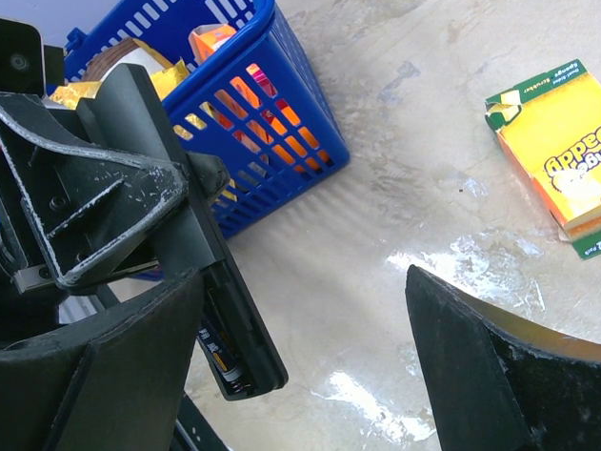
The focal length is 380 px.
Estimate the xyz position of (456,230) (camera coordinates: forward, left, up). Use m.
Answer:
(0.331, -0.139, -0.004)

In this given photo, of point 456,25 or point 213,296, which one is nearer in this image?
point 213,296

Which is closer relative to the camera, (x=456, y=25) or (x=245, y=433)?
(x=245, y=433)

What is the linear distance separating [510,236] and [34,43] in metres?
0.354

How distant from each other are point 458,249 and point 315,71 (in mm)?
323

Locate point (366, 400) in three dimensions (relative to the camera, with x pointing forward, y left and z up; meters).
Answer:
(0.320, -0.057, -0.152)

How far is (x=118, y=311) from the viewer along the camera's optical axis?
98 millimetres

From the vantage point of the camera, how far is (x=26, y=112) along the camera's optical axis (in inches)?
6.99

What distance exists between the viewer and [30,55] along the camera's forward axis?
211mm

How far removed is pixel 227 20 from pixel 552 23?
37.5 cm

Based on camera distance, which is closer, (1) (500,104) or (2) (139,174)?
(2) (139,174)

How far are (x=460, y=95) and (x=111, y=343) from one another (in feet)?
1.296

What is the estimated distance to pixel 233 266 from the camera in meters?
0.151

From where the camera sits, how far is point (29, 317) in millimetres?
261

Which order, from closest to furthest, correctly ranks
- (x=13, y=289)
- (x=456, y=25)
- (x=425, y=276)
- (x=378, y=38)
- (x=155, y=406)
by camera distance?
(x=155, y=406) → (x=425, y=276) → (x=13, y=289) → (x=456, y=25) → (x=378, y=38)

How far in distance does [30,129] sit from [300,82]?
20.3 cm

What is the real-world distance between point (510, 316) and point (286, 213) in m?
0.367

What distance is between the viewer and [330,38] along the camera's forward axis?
529mm

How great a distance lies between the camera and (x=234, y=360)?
154 millimetres

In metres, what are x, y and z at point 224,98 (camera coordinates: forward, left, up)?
(0.306, 0.062, 0.103)

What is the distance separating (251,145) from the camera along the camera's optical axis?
36.3 centimetres

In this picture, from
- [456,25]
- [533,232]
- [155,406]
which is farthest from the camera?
[456,25]

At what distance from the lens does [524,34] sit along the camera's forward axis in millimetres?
365
